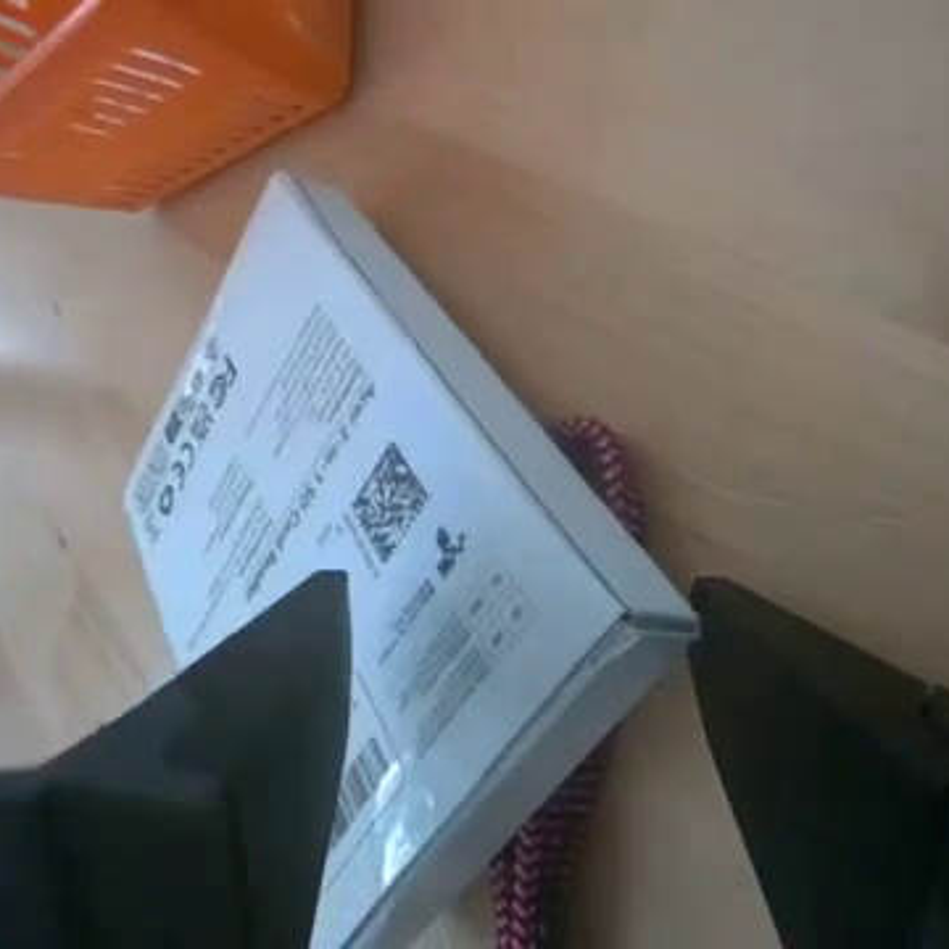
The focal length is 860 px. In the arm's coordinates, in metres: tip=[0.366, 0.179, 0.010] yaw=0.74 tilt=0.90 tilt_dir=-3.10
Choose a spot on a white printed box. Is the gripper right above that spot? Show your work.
White printed box: at (349, 452)
Going straight down, the gripper lands at: (559, 616)
Offset right in the picture: about -0.032 m
Offset up in the picture: about 0.024 m
Picture right, in the arm's axes = (cos(yaw), sin(yaw)) = (cos(0.74), sin(0.74)) = (0.738, 0.674)
Picture up, in the arm's axes = (-sin(yaw), cos(yaw)) = (-0.674, 0.738)
Move = offset right * picture right + offset up * picture up = -0.032 * (0.738, 0.674) + 0.024 * (-0.674, 0.738) = (-0.040, -0.004) m
New position = tip + move = (0.366, 0.179) + (-0.040, -0.004) = (0.326, 0.175) m
Distance to move = sqrt((-0.040)^2 + (-0.004)^2) = 0.040 m
Lined up (within 0.02 m)? 0.040 >= 0.02, so no
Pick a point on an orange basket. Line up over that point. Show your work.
Orange basket: at (77, 101)
Going straight down, the gripper lands at: (559, 616)
Offset right in the picture: about -0.098 m
Offset up in the picture: about 0.102 m
Picture right, in the arm's axes = (cos(yaw), sin(yaw)) = (cos(0.74), sin(0.74)) = (0.738, 0.674)
Picture up, in the arm's axes = (-sin(yaw), cos(yaw)) = (-0.674, 0.738)
Move = offset right * picture right + offset up * picture up = -0.098 * (0.738, 0.674) + 0.102 * (-0.674, 0.738) = (-0.141, 0.009) m
New position = tip + move = (0.366, 0.179) + (-0.141, 0.009) = (0.225, 0.188) m
Distance to move = sqrt((-0.141)^2 + 0.009^2) = 0.141 m
Lined up already (within 0.02 m)? 0.141 >= 0.02, so no
